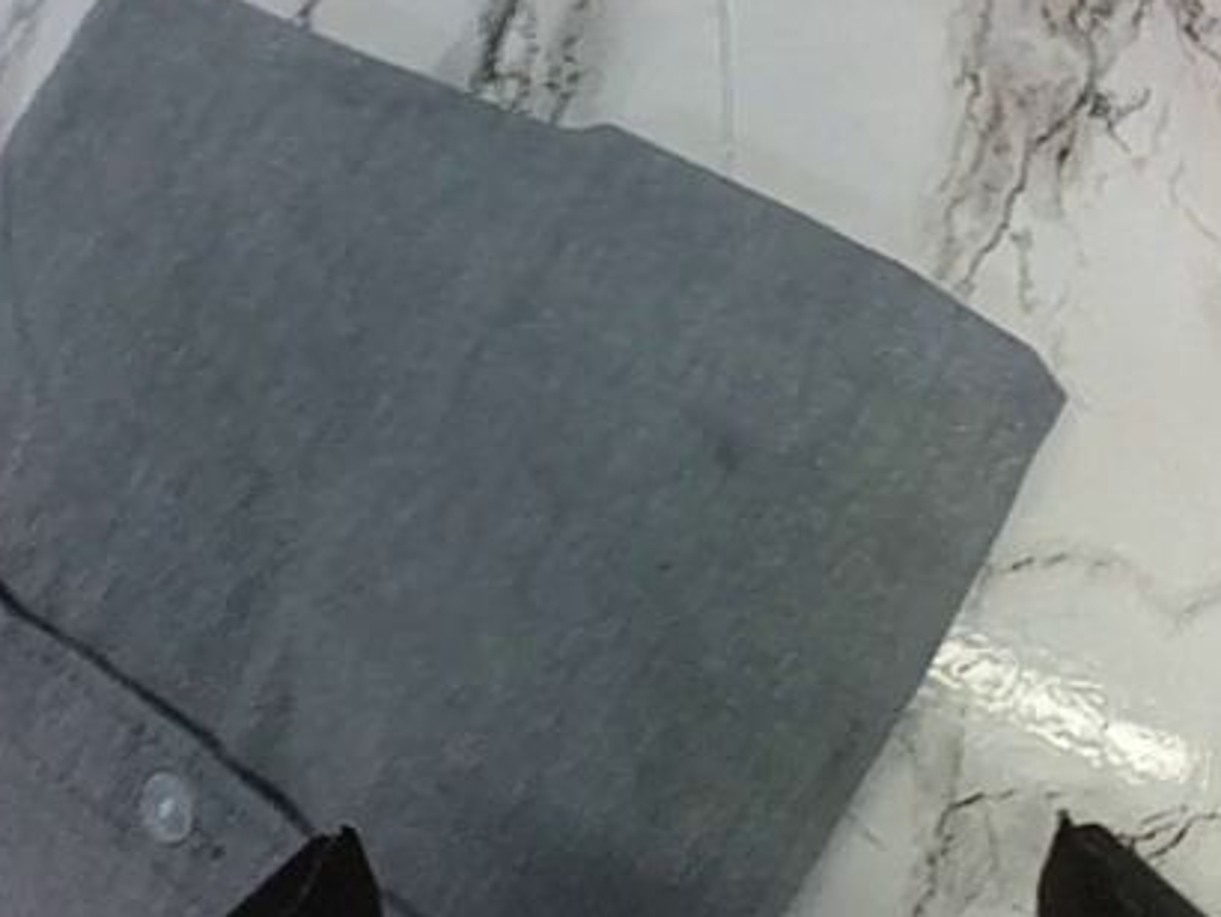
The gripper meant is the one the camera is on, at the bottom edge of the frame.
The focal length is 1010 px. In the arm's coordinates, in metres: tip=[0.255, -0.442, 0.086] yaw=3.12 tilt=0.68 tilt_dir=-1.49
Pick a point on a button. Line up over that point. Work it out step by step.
Button: pixel (165, 805)
Where the gripper would land: (738, 804)
Gap right in the picture ≈ -0.096 m
Gap up in the picture ≈ -0.006 m
Picture right, in the arm's axes = (cos(yaw), sin(yaw)) = (cos(3.12), sin(3.12)) = (-1.000, 0.022)
Picture up, in the arm's axes = (-sin(yaw), cos(yaw)) = (-0.022, -1.000)
Move = gap right × picture right + gap up × picture up = -0.096 × (-1.000, 0.022) + (-0.006) × (-0.022, -1.000) = (0.096, 0.004) m
Target = tip + move = (0.255, -0.442) + (0.096, 0.004) = (0.351, -0.438) m
Distance to move = √(0.096² + 0.004²) = 0.096 m
Lined up to begin with (within 0.02 m)? 0.096 ≥ 0.02, so no
